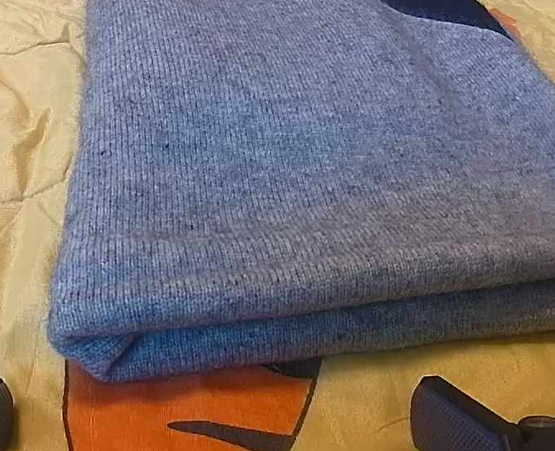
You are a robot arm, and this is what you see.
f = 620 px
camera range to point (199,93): 19.4 cm
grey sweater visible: yes
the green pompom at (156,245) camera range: no green pompom in view
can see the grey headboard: no
